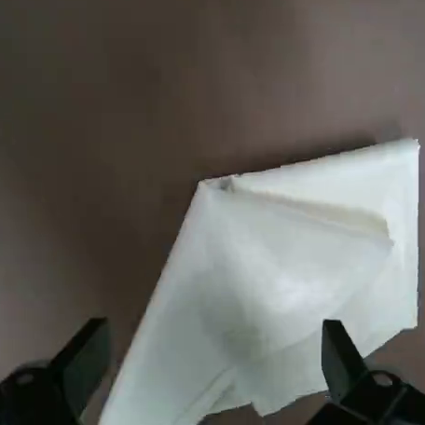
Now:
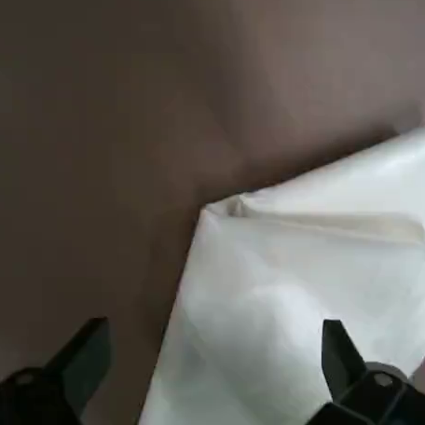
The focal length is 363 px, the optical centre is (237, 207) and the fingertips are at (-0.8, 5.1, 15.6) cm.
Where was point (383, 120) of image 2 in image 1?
[364, 129]
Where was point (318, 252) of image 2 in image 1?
[293, 229]
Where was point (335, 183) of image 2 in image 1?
[315, 176]
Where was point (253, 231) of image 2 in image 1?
[240, 205]
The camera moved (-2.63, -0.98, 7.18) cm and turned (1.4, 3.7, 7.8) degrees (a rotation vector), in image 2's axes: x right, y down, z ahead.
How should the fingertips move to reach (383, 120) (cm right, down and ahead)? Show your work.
In image 1: (364, 129)
Lens distortion: small
Without the rotation = (364, 129) rotated by (-1.4, -3.7, -7.8) degrees = (327, 125)
Disparity in x = 327 - 383 = -56 px
Pixels from centre = 327 - 237 = 90 px
Depth = (focal length × move right - pixels from centre × move ahead) / disparity = (363 × (-2.63) - 90 × 7.18) / (-56) = (-954.69 - 646.2) / (-56) = -1600.89 / (-56) = 28.6 cm
Right of the camera = (x - centre x) × depth / focal length = (383 - 237) × 28.6 / 363 = 11.5 cm
Down from the camera = (y - centre y) × depth / focal length = (120 - 207) × 28.6 / 363 = -6.9 cm
Offset = (right, down, depth) - fingertips = (11.5, -6.9, 28.6) - (-0.8, 5.1, 15.6) = (12.3, -12.0, 13.0) cm
Between the fingers? no
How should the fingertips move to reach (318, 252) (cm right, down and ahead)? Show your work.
In image 1: (293, 229)
Lens distortion: small
Without the rotation = (293, 229) rotated by (-1.4, -3.7, -7.8) degrees = (272, 232)
Disparity in x = 272 - 318 = -46 px
Pixels from centre = 272 - 237 = 35 px
Depth = (focal length × move right - pixels from centre × move ahead) / disparity = (363 × (-2.63) - 35 × 7.18) / (-46) = (-954.69 - 251.3) / (-46) = -1205.99 / (-46) = 26.2 cm
Right of the camera = (x - centre x) × depth / focal length = (318 - 237) × 26.2 / 363 = 5.8 cm
Down from the camera = (y - centre y) × depth / focal length = (252 - 207) × 26.2 / 363 = 3.2 cm
Offset = (right, down, depth) - fingertips = (5.8, 3.2, 26.2) - (-0.8, 5.1, 15.6) = (6.6, -1.9, 10.6) cm
Between the fingers? no
